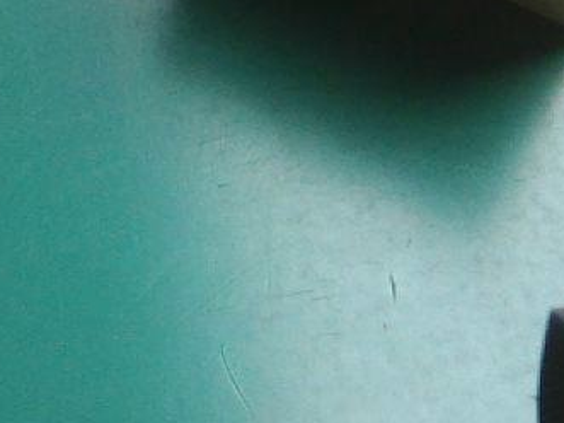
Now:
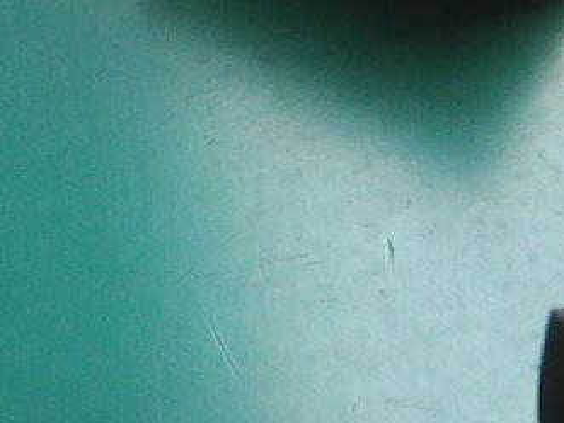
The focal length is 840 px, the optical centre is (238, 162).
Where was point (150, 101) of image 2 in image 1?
[165, 147]
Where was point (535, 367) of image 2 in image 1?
[532, 397]
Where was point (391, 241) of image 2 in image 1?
[392, 278]
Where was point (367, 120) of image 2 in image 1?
[369, 164]
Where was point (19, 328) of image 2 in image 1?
[39, 359]
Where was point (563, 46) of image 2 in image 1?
[554, 96]
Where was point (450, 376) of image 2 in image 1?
[450, 405]
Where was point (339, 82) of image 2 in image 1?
[343, 129]
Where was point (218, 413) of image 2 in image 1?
out of view
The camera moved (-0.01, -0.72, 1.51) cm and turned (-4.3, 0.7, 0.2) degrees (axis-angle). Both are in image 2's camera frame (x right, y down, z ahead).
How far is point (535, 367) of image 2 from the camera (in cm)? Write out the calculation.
In image 1: (532, 397)
Lens distortion: small
With the camera's turn undone = (532, 397) rotated by (4.3, -0.7, -0.2) degrees = (516, 328)
Parallax in y = 328 - 367 = -39 px
Pixels from centre = 328 - 162 = 166 px
Depth = (focal length * move down - pixels from centre * move ahead) / parallax = (840 * (-0.72) - 166 * 1.51) / (-39) = (-604.8 - 250.66) / (-39) = -855.46 / (-39) = 21.9 cm
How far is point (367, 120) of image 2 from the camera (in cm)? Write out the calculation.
In image 1: (369, 164)
Lens distortion: small
With the camera's turn undone = (369, 164) rotated by (4.3, -0.7, -0.2) degrees = (359, 100)
Parallax in y = 100 - 120 = -20 px
Pixels from centre = 100 - 162 = -62 px
Depth = (focal length * move down - pixels from centre * move ahead) / parallax = (840 * (-0.72) - (-62) * 1.51) / (-20) = (-604.8 - (-93.62)) / (-20) = -511.18 / (-20) = 25.6 cm
